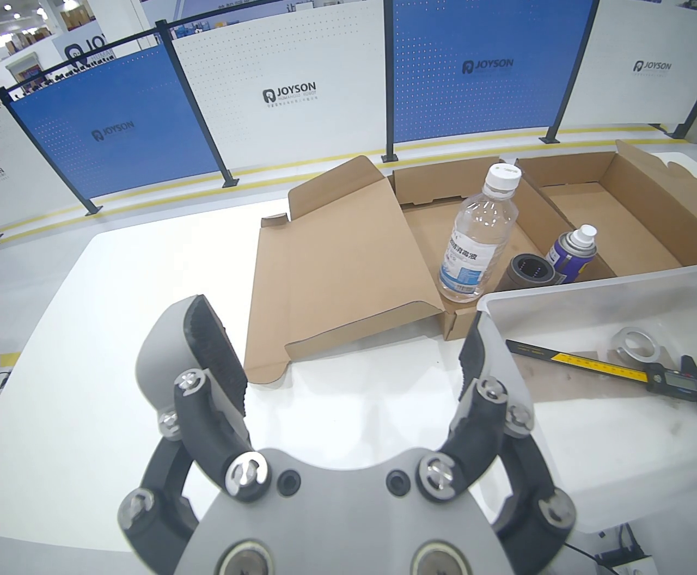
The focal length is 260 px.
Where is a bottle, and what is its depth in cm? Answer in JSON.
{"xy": [476, 240], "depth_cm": 28.9}
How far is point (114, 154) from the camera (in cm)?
211.9
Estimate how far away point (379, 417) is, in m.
0.300
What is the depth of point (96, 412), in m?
0.342
